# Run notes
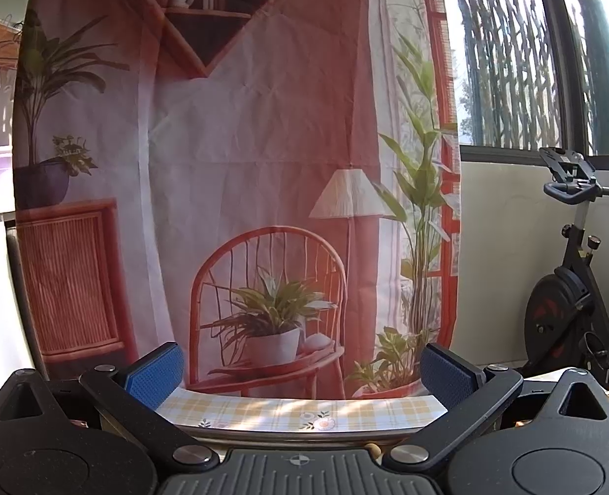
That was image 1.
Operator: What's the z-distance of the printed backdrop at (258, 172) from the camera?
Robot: around 76.8 cm
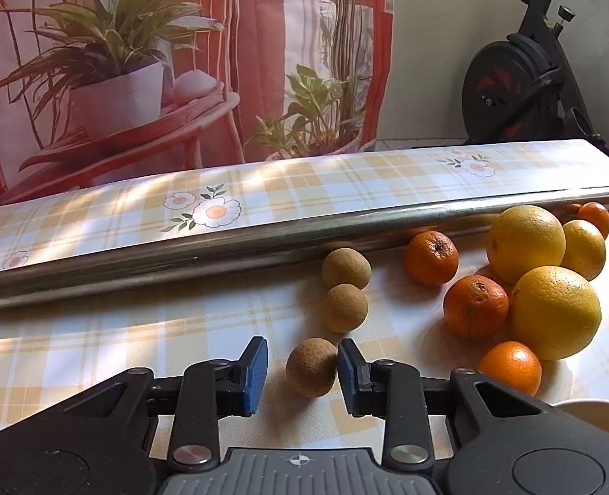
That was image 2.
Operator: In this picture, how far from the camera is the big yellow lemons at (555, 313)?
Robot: around 15.6 cm
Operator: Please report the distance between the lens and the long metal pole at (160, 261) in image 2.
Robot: around 20.7 cm
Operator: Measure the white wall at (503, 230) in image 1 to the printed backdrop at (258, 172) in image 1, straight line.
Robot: around 123.0 cm
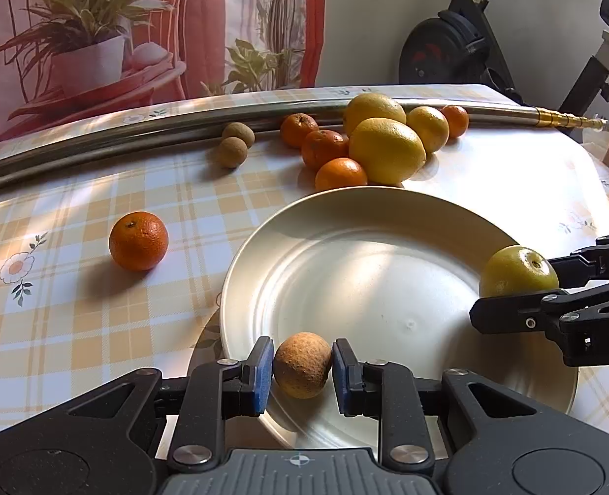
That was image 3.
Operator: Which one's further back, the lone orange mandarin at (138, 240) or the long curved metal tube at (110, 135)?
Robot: the long curved metal tube
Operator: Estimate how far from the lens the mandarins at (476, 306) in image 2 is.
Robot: around 17.9 cm
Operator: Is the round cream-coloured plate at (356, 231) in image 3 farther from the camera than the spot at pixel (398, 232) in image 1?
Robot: no
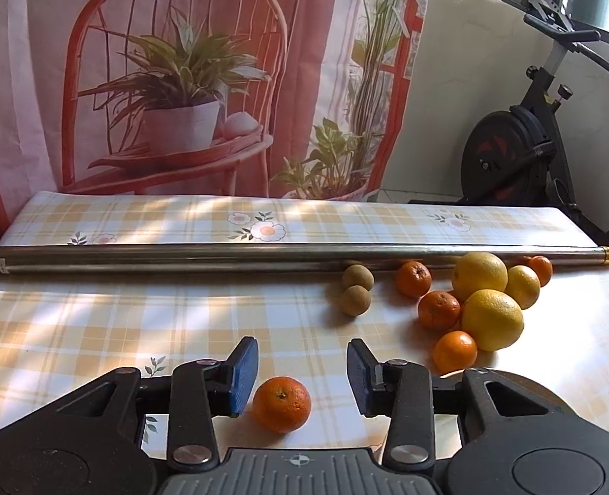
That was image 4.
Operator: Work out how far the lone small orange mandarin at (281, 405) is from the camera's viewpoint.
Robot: around 20.8 cm
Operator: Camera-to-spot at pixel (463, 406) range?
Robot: around 8.3 cm
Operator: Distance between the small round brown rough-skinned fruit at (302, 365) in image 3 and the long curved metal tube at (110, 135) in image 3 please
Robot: around 27.9 cm
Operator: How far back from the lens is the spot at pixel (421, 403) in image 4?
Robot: around 7.8 cm
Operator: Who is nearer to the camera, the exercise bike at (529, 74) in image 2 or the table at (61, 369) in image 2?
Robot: the table
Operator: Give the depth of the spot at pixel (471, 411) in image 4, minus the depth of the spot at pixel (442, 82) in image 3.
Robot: -107.1 cm
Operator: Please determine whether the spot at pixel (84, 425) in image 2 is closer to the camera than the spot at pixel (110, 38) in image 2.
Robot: yes
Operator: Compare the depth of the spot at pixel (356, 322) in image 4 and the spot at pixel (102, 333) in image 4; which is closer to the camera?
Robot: the spot at pixel (102, 333) in image 4
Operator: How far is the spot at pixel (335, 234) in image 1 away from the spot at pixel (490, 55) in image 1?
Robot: around 137.6 cm
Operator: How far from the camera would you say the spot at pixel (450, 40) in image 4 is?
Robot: around 121.0 cm
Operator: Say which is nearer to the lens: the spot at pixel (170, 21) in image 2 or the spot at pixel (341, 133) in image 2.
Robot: the spot at pixel (170, 21) in image 2
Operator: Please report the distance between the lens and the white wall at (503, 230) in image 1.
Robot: around 148.8 cm
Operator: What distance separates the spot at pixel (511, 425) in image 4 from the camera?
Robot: around 6.2 cm
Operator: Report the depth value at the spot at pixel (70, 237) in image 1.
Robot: around 57.8 cm
